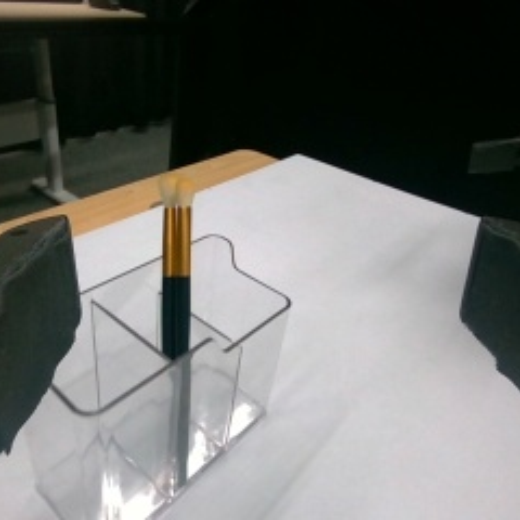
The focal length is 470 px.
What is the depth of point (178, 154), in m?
1.609
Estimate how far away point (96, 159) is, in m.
2.274
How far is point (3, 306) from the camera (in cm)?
7.2
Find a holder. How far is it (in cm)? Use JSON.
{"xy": [141, 417], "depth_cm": 18.1}
